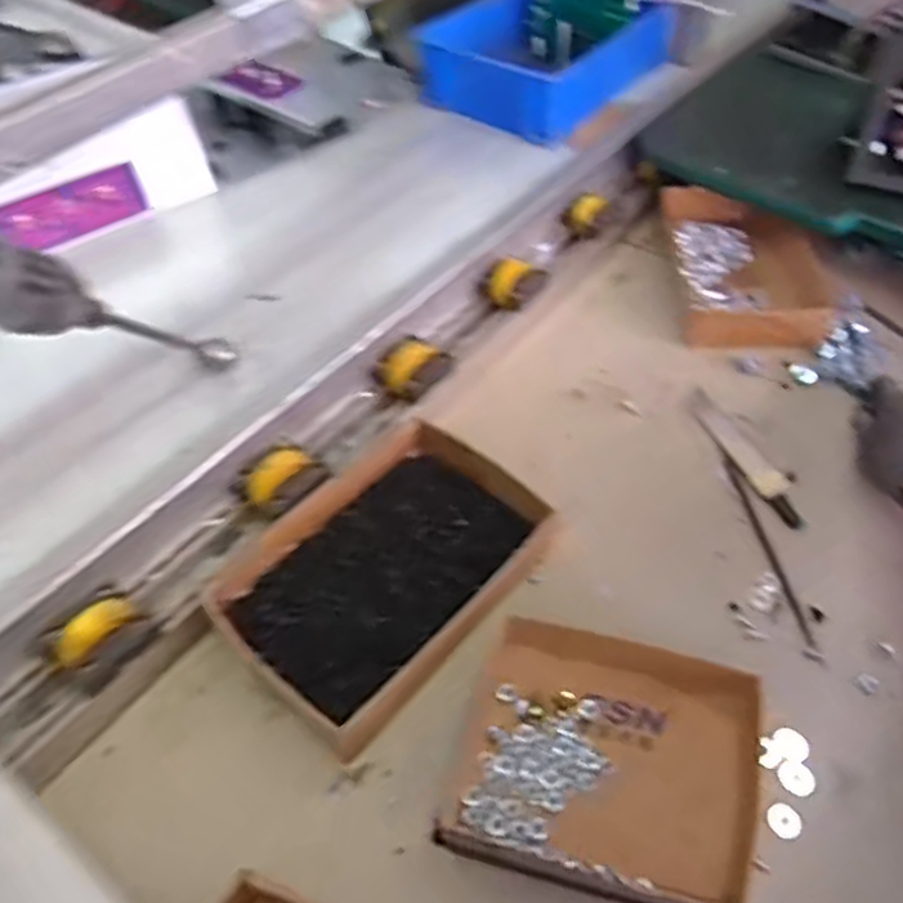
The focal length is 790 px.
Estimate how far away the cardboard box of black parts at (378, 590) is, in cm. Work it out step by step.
Edge pixels: (484, 455), (266, 687)
Real size ≈ 23.1 cm
Apparent size = √((484 − 266)² + (687 − 455)²) = 318 px
Distance = focal length × real size / apparent size = 790 × 23.1 / 318 = 57.4 cm
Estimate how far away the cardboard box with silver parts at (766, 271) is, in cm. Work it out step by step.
Edge pixels: (679, 293), (841, 293)
Real size ≈ 17.6 cm
Apparent size = 841 − 679 = 162 px
Distance = focal length × real size / apparent size = 790 × 17.6 / 162 = 85.8 cm
